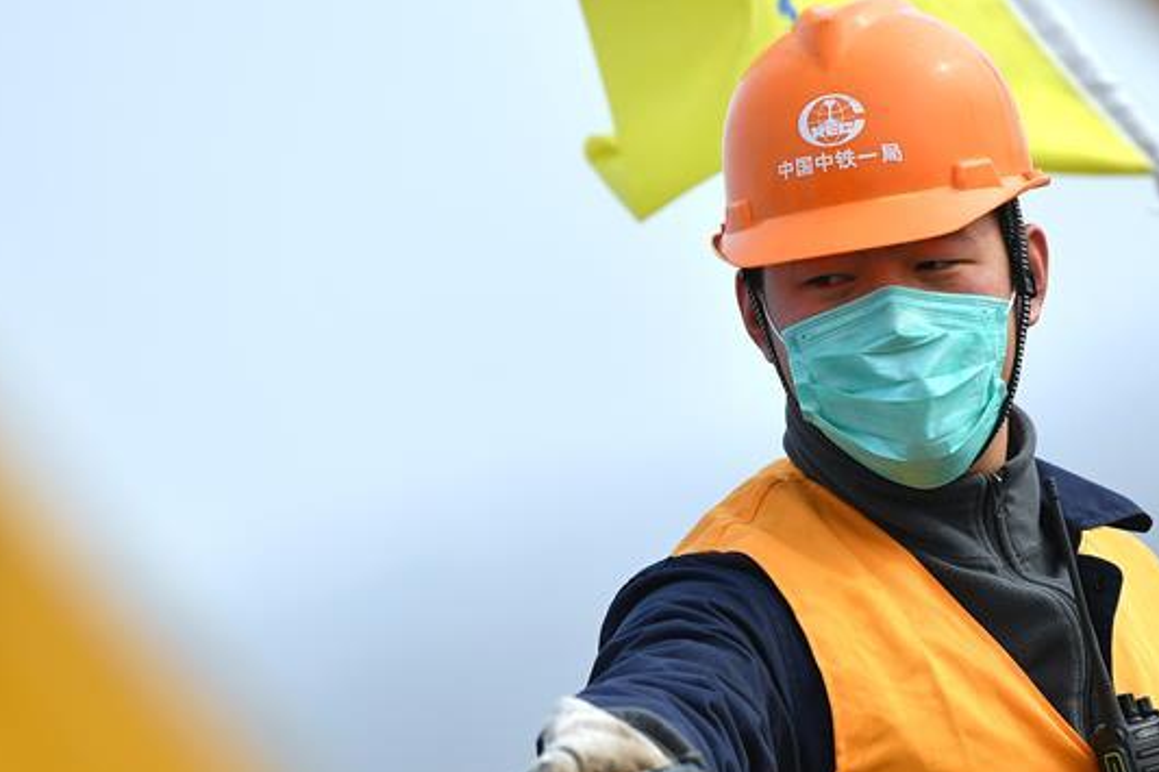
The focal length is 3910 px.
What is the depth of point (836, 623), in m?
2.809
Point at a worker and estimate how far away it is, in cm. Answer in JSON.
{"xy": [903, 579], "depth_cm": 287.9}
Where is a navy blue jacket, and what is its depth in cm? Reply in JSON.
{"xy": [783, 729], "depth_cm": 273.6}
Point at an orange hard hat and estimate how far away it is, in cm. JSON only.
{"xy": [866, 138], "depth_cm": 299.2}
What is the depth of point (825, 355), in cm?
291.8
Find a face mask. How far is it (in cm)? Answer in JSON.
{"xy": [905, 379], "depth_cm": 289.5}
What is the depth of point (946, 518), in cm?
294.3
